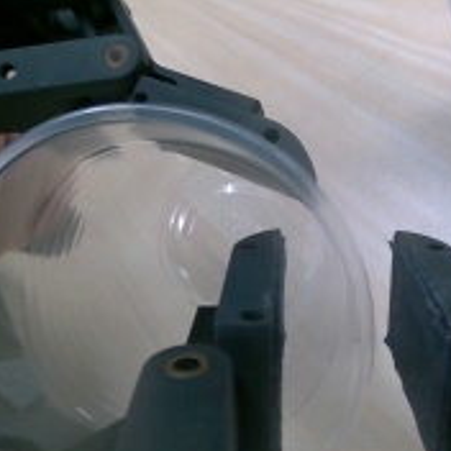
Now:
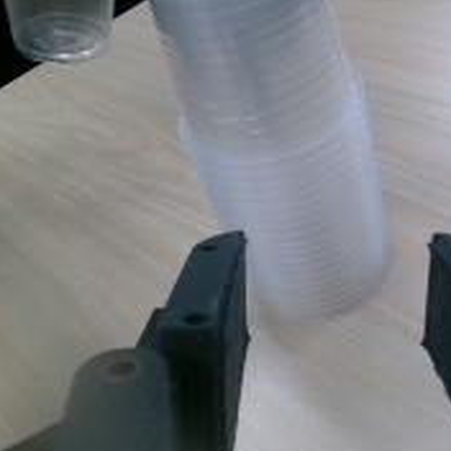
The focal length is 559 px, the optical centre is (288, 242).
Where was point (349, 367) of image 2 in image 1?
out of view
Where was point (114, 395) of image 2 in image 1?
on the gripper
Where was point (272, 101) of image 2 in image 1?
out of view
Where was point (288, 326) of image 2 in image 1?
out of view
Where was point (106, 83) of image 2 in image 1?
out of view
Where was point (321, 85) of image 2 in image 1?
out of view
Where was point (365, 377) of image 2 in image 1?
out of view
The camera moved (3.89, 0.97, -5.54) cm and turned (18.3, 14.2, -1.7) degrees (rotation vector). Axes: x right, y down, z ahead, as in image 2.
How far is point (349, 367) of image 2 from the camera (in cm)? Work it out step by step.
In image 1: out of view, so can't triangulate
Depth by eye ≈ 22.8 cm
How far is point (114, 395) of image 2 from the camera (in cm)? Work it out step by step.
In image 1: it moves with the camera, so can't triangulate
Depth by eye ≈ 6.4 cm
